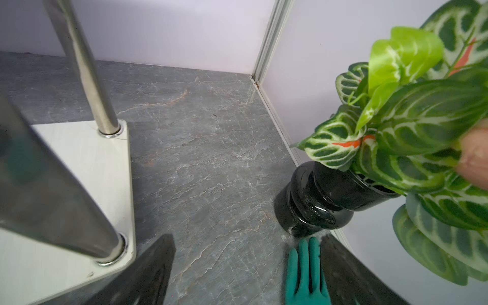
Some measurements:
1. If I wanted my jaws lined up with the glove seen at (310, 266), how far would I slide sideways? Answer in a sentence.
The horizontal offset in the image from the tool tip to the glove seen at (310, 266) is 106 mm to the right.
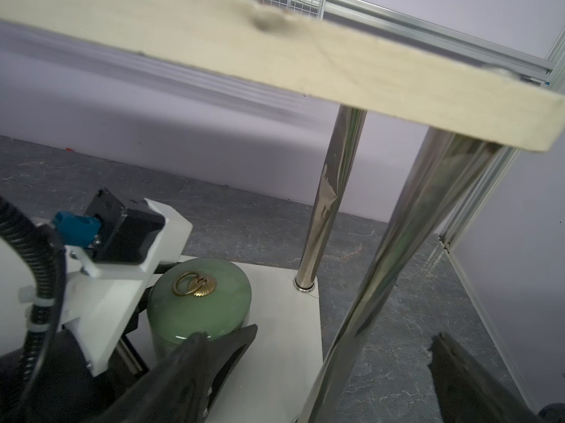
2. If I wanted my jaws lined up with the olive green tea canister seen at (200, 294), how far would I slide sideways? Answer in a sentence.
The horizontal offset in the image from the tool tip to the olive green tea canister seen at (200, 294) is 95 mm to the left.
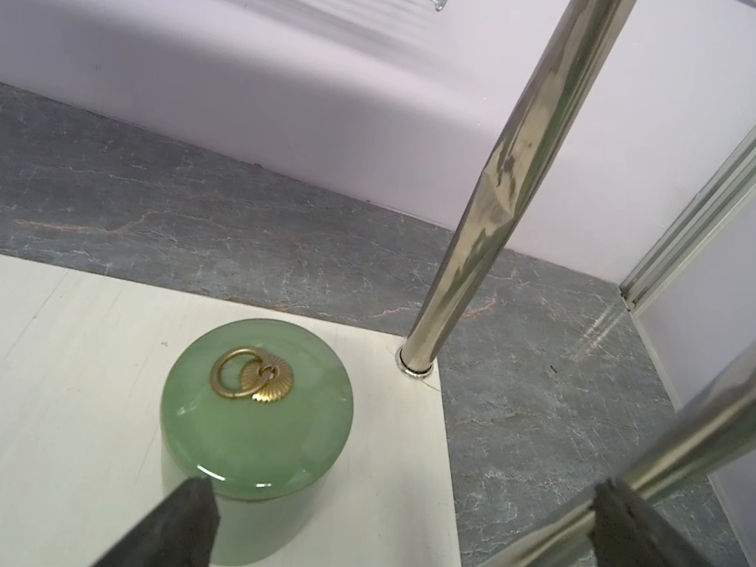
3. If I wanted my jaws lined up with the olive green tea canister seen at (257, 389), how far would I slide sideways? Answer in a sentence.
The horizontal offset in the image from the tool tip to the olive green tea canister seen at (257, 389) is 59 mm to the left.
